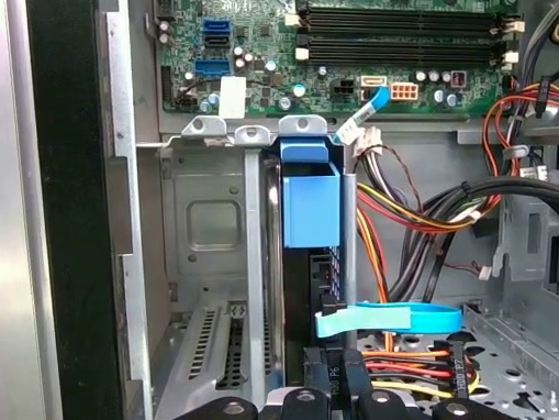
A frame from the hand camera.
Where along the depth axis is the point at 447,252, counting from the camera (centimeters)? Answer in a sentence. Relative to the camera, the point at 447,252 sits at a depth of 32.7 centimeters.
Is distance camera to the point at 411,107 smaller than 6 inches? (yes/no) no
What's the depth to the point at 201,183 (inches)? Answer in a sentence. The range from the camera to the point at 201,183 is 12.3 inches.
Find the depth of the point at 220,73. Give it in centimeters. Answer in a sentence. In camera coordinates, the point at 220,73 has a depth of 28.3 centimeters.
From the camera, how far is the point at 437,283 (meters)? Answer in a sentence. The distance between the lens and the point at 437,283 is 0.332 meters.
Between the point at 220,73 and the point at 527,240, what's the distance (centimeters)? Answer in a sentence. The distance from the point at 220,73 to the point at 527,240 is 22.8 centimeters.
